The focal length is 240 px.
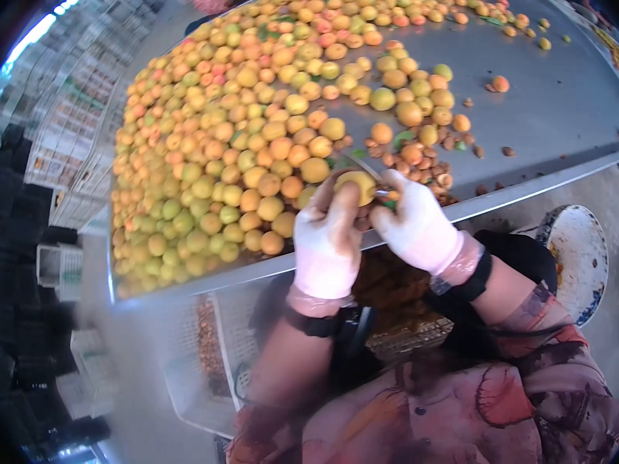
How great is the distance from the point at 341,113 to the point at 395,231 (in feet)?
1.15

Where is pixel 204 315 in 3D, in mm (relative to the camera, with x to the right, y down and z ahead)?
(-437, 337, 871)

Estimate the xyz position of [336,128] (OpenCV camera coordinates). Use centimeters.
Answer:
(4.6, -18.6, 40.0)

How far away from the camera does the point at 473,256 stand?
0.684 feet

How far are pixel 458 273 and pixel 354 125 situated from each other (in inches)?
15.91

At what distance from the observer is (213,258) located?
414 mm

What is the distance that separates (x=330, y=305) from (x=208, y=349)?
79.4cm

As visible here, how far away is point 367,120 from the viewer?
18.35 inches

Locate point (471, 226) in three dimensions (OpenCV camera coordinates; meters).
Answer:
(0.524, -0.021, 0.642)

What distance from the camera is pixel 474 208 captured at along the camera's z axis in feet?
0.94

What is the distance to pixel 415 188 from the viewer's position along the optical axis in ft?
0.74

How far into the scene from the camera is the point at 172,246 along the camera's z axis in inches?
17.17

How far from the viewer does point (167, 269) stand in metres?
0.42

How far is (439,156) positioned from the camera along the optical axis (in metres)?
0.36

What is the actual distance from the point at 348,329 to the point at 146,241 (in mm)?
420

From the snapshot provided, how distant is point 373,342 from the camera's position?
595mm
